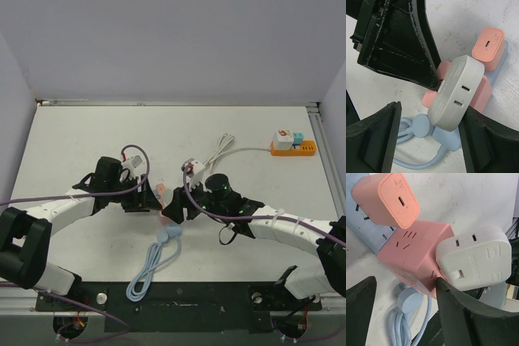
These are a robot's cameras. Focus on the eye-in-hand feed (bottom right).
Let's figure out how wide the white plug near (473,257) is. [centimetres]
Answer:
The width across the white plug near (473,257) works out to 5.7 centimetres.
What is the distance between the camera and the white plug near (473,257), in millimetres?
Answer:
The estimated depth of the white plug near (473,257) from the camera is 126 millimetres.
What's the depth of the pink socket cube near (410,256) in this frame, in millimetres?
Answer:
From where the picture was taken, the pink socket cube near (410,256) is about 140 millimetres away.
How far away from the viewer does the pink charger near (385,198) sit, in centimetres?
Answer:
The pink charger near (385,198) has a depth from the camera of 11.0 centimetres.
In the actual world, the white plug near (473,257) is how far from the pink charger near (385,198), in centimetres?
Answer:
As the crow flies, the white plug near (473,257) to the pink charger near (385,198) is 8.2 centimetres.
